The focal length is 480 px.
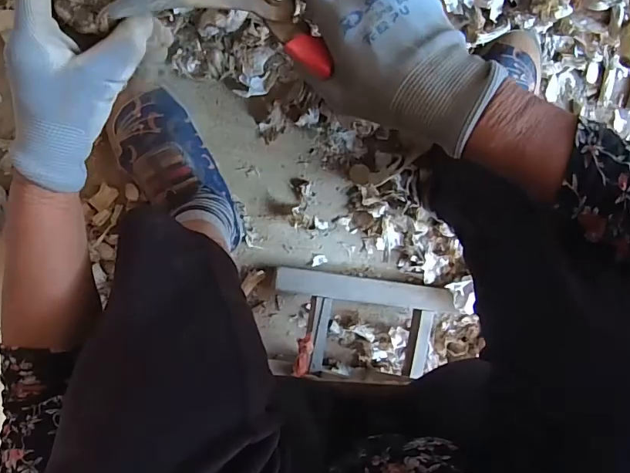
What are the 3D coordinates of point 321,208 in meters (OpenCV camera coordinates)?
(0.008, -0.032, 0.556)

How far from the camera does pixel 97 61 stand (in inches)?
9.14

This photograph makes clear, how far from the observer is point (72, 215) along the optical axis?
273 millimetres

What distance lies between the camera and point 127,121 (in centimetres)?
42.9

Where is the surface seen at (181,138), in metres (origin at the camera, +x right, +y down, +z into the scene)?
(-0.126, -0.095, 0.439)

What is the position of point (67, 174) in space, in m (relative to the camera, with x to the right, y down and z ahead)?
(-0.148, -0.039, 0.259)

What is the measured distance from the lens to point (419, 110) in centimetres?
26.1

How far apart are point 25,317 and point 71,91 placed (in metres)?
0.15

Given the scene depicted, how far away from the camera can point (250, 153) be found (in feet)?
1.66

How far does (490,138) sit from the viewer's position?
25.4 cm

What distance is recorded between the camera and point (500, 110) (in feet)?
0.82

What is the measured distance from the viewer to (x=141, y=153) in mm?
443

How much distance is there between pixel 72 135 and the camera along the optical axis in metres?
0.24
